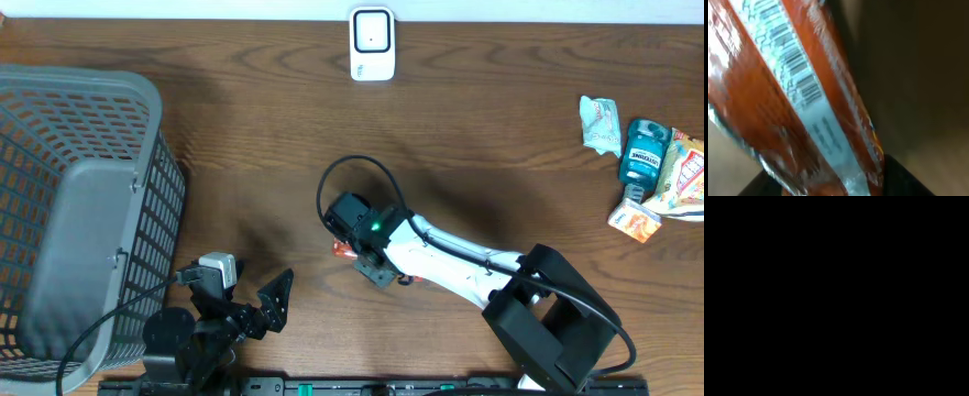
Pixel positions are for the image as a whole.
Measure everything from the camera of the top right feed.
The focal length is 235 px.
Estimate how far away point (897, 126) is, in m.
0.101
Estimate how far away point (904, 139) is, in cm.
10.5
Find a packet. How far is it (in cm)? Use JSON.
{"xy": [774, 94], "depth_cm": 6.6}
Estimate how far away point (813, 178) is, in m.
0.077
